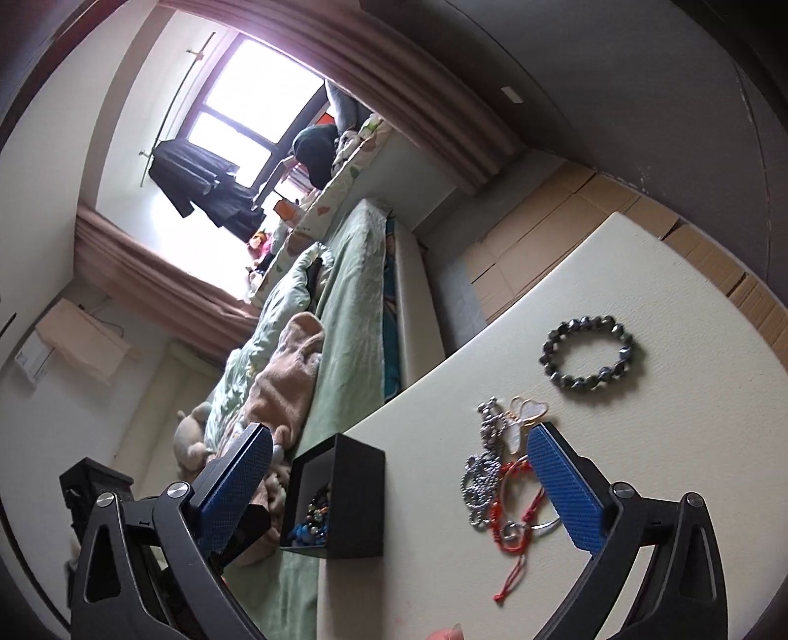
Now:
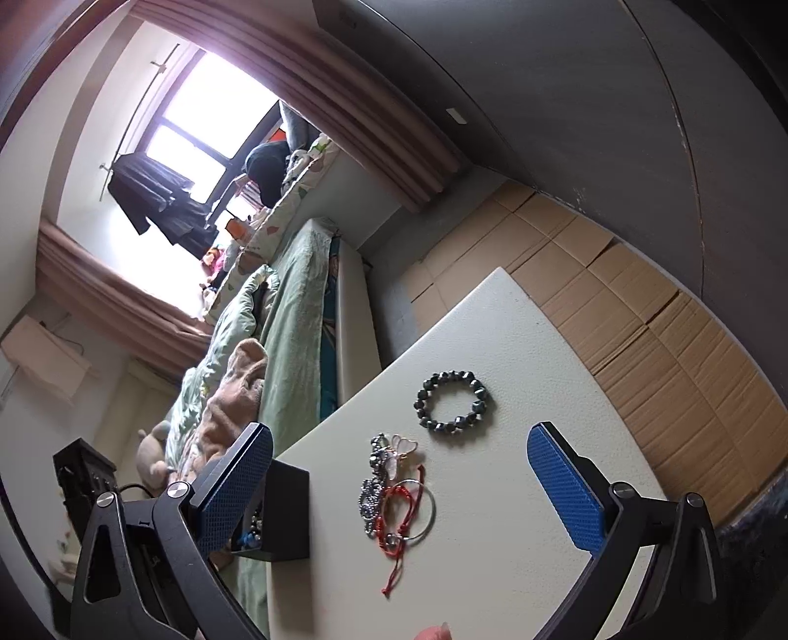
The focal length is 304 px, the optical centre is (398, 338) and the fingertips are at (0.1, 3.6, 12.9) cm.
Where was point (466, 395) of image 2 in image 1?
[606, 344]
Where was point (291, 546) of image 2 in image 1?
[359, 540]
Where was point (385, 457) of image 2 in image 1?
[503, 425]
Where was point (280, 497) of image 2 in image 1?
[348, 482]
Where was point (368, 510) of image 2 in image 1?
[475, 495]
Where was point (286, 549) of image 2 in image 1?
[352, 544]
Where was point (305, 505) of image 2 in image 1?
[379, 491]
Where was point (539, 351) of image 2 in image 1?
[685, 291]
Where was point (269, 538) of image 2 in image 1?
[335, 532]
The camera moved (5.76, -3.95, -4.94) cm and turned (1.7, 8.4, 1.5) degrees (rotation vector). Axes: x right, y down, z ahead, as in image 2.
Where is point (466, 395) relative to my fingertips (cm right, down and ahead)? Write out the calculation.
Match in image 1: (606, 344)
Lens distortion: too large to triangulate
Depth ≈ 23.6 cm
Right of the camera = (x − centre x) × depth / focal length = (466 − 398) × 23.6 / 304 = 5.3 cm
Down from the camera = (y − centre y) × depth / focal length = (395 − 338) × 23.6 / 304 = 4.4 cm
From the fingertips = (right, down, depth) − fingertips = (5.3, 4.4, 23.6) − (0.1, 3.6, 12.9) = (5.2, 0.8, 10.7) cm
Would the fingertips close on that exact spot? no
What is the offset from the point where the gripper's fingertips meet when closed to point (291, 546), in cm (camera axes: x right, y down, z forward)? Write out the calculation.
Match in image 1: (359, 540)
Lens distortion: too large to triangulate
Depth ≈ 25.8 cm
Right of the camera ≈ -11.6 cm
Down from the camera ≈ 22.5 cm
From the fingertips = (right, down, depth) − fingertips = (-11.6, 22.5, 25.8) − (0.1, 3.6, 12.9) = (-11.7, 18.9, 12.9) cm
Would the fingertips close on that exact spot? no
